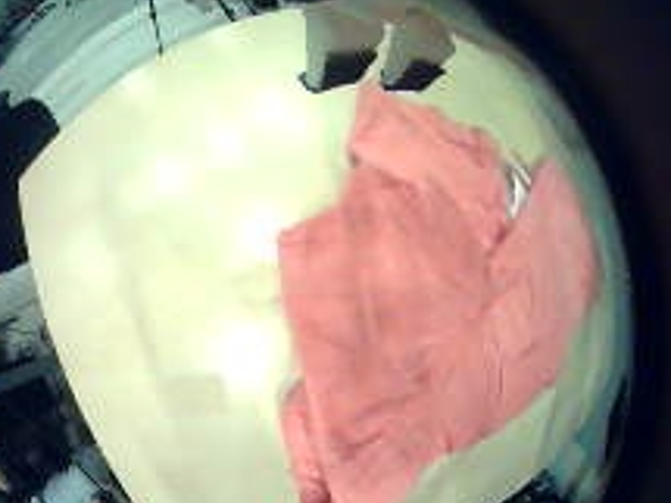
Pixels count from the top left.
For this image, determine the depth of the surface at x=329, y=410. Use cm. Approx. 14.6 cm
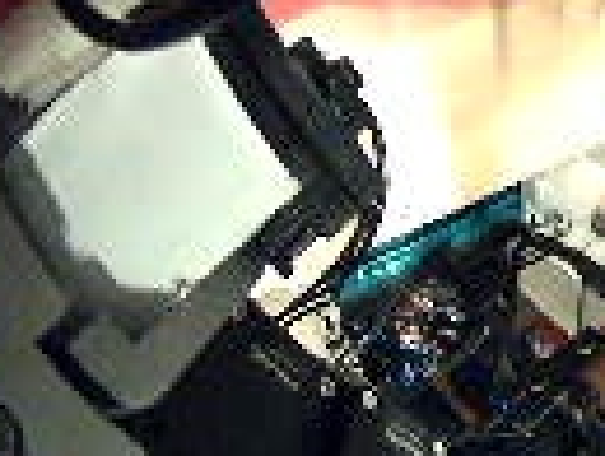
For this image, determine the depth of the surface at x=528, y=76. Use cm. Approx. 31.5 cm
